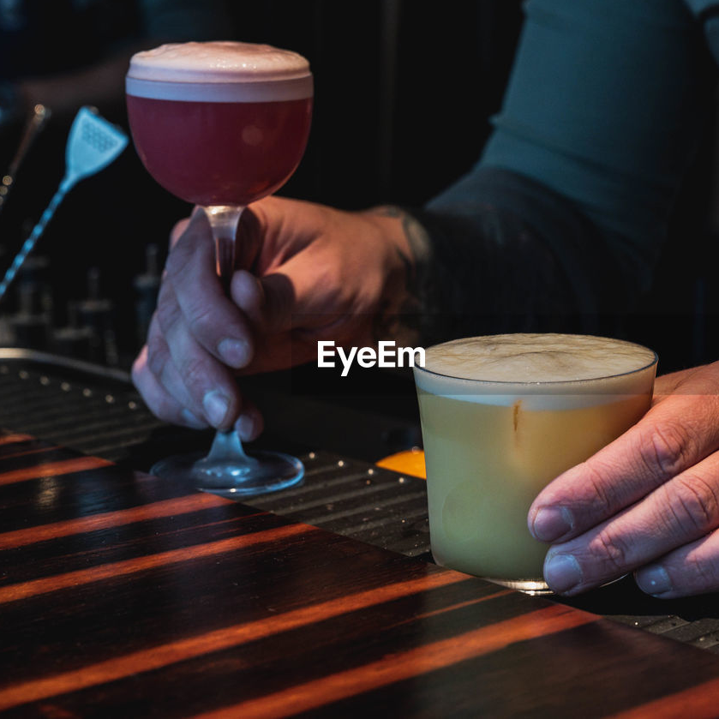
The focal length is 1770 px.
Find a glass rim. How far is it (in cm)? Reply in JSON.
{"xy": [552, 380], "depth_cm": 57.4}
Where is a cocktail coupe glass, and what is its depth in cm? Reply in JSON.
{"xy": [221, 170], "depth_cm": 74.5}
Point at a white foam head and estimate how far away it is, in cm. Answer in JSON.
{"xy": [537, 369], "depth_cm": 58.5}
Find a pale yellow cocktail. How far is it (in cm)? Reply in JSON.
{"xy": [518, 437], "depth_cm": 57.9}
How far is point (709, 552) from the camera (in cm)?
57.4
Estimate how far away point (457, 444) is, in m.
0.592
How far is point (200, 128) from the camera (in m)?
0.728
